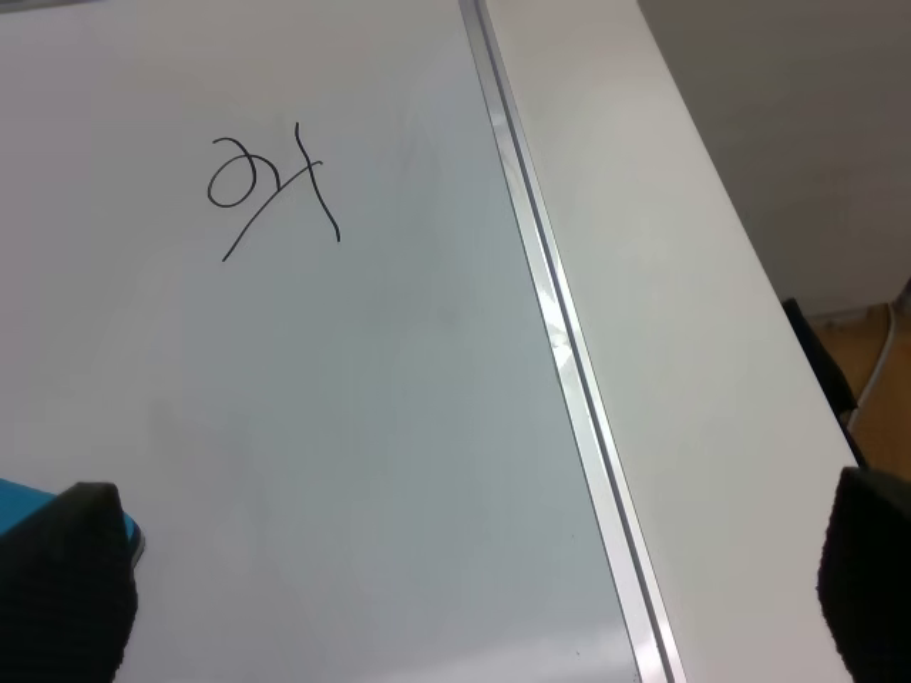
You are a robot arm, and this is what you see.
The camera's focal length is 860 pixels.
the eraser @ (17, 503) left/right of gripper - Left.
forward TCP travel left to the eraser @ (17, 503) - 10 in.
